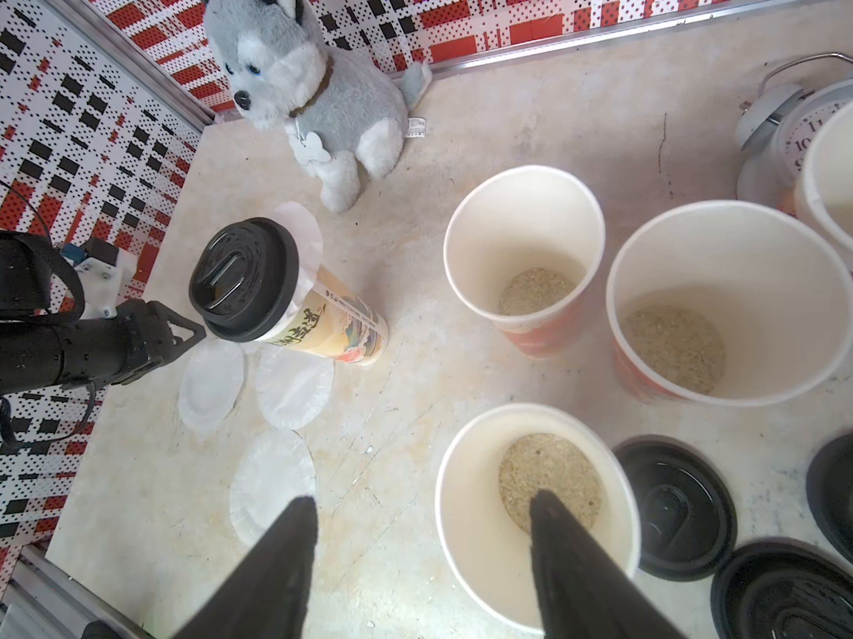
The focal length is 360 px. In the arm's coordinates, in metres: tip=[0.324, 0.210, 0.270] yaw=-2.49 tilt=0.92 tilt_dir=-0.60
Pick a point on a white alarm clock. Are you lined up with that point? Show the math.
White alarm clock: at (778, 129)
Where the gripper would land if lowered straight down: (523, 499)
Error right in the image ≈ 0.216 m
Error up in the image ≈ 0.247 m
Image right, in the arm's axes = (cos(yaw), sin(yaw)) = (cos(-2.49), sin(-2.49)) = (-0.795, -0.606)
Image up, in the arm's axes = (-sin(yaw), cos(yaw)) = (0.606, -0.795)
Move = error right × image right + error up × image up = 0.216 × (-0.795, -0.606) + 0.247 × (0.606, -0.795) = (-0.022, -0.327) m
Target = tip + move = (0.324, 0.210) + (-0.022, -0.327) = (0.302, -0.117) m
Length of the move = √((-0.022)² + (-0.327)²) = 0.328 m
Lined up (within 0.02 m)? 0.328 ≥ 0.02, so no
